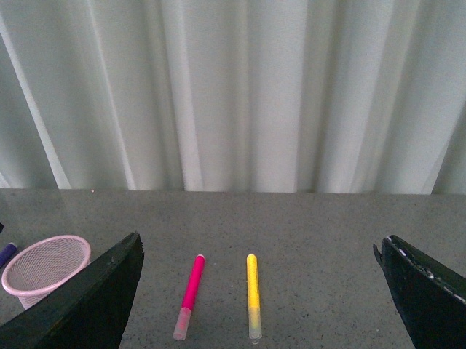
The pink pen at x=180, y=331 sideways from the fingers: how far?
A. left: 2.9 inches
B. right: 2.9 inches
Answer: A. left: 2.9 inches
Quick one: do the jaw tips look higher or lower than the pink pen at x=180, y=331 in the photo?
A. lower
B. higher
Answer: B. higher
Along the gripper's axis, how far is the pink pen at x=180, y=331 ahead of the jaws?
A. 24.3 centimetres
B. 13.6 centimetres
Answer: B. 13.6 centimetres
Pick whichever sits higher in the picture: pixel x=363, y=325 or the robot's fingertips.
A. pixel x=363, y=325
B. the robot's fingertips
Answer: B. the robot's fingertips
